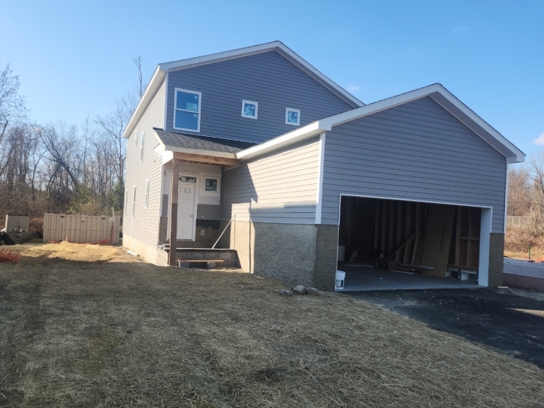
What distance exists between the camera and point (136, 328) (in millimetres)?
5124

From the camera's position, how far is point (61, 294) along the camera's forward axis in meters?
7.05

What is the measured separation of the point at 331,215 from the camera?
28.9ft

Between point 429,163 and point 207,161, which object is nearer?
point 429,163

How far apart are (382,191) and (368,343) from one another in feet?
16.6

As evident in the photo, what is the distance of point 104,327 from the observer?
5.07 m

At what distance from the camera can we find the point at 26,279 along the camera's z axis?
8.53 meters

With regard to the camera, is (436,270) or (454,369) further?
(436,270)

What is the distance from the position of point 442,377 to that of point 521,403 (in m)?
0.69

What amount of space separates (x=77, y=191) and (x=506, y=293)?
105ft

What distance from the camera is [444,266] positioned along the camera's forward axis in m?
12.5

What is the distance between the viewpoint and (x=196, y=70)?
13763 millimetres

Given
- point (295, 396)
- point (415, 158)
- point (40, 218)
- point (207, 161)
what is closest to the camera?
point (295, 396)

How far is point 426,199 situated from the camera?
9.99 metres

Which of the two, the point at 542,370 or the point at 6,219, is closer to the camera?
the point at 542,370

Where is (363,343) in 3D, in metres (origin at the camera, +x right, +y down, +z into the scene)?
(1.15, 1.76, 5.10)

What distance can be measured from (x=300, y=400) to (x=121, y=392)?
4.85 ft

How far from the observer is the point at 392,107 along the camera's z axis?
960cm

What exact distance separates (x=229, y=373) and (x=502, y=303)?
727 cm

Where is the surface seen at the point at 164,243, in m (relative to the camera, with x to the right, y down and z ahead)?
(-3.37, 1.22, 12.50)

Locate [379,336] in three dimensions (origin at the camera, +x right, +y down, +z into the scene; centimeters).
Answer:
(145, 179, 543)

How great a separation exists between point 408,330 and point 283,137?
553 centimetres

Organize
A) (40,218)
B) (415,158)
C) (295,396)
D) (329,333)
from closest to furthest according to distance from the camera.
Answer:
(295,396) → (329,333) → (415,158) → (40,218)
